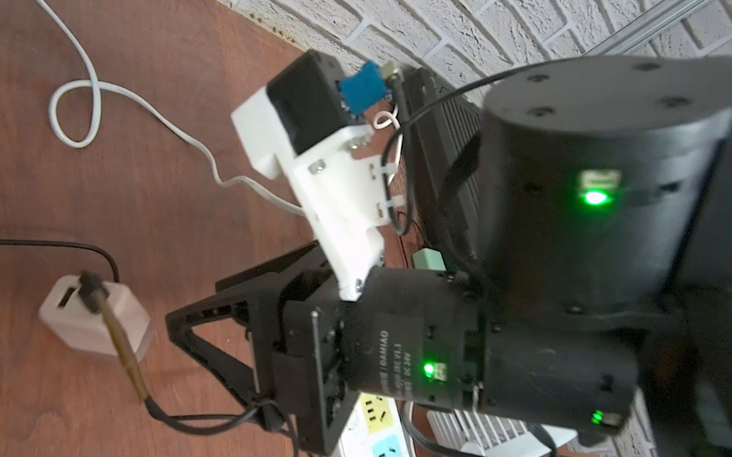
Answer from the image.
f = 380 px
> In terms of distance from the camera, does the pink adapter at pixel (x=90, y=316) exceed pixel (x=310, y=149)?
yes
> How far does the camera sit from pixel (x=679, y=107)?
9.4 cm
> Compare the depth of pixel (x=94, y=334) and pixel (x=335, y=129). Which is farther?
pixel (x=94, y=334)
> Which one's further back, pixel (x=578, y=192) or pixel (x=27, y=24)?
pixel (x=27, y=24)
